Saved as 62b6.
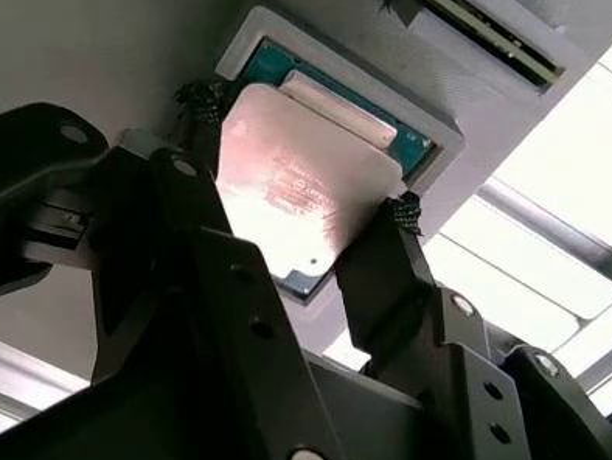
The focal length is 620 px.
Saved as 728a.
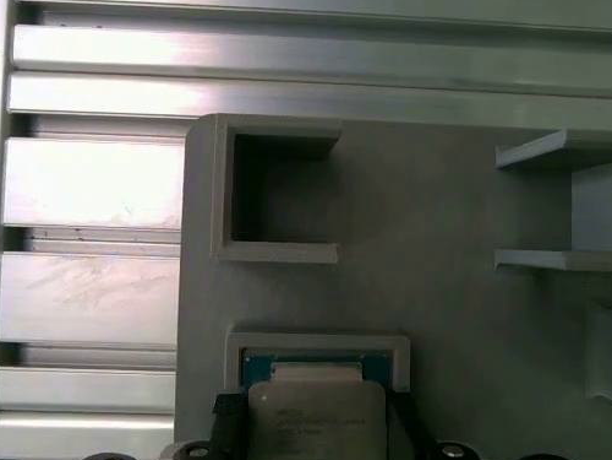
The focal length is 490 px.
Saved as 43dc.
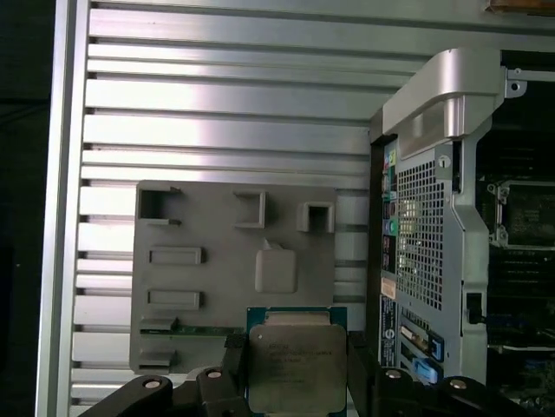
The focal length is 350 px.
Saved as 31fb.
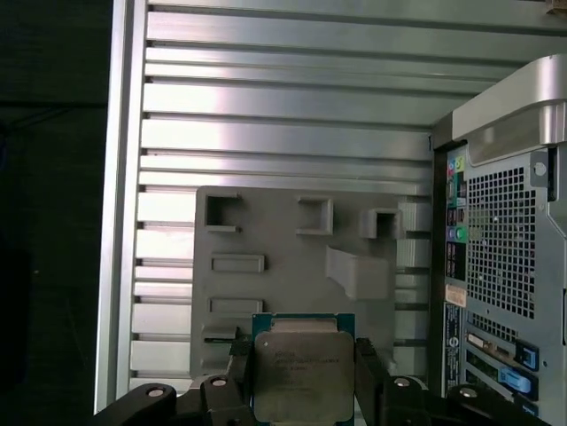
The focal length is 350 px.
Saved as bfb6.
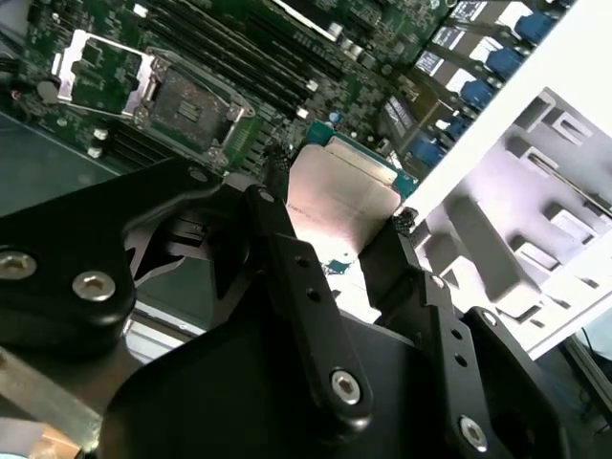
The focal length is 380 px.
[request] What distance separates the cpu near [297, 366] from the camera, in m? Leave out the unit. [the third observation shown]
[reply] 0.148
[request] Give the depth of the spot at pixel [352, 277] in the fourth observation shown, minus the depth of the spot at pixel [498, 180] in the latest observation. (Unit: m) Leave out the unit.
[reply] -0.137
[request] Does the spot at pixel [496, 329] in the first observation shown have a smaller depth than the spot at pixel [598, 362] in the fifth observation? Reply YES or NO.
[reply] YES
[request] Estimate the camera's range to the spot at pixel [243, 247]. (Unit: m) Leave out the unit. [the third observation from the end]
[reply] 0.376
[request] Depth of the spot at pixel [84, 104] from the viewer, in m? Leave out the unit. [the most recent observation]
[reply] 0.341
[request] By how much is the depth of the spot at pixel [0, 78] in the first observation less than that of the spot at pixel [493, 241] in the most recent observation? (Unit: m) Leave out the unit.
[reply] 0.178
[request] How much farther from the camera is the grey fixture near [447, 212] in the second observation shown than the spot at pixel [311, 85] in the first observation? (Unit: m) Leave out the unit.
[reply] 0.036
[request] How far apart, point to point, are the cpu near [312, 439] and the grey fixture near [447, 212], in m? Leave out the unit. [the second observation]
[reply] 0.086
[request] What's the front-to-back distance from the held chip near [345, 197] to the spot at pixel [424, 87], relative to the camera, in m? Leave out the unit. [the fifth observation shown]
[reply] 0.113
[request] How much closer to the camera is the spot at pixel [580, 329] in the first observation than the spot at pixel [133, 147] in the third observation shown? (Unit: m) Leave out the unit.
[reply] 0.180
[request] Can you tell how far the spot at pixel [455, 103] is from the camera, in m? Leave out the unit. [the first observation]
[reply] 0.151
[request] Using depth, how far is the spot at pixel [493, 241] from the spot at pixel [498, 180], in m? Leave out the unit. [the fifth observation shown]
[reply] 0.088
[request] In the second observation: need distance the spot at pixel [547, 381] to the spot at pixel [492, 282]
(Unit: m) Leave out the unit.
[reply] 0.040
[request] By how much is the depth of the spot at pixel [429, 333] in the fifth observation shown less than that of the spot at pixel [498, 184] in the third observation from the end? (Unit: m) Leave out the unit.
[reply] 0.280
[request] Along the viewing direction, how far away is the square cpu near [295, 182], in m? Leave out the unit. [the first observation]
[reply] 0.144
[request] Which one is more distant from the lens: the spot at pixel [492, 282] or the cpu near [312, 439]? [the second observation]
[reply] spot at pixel [492, 282]
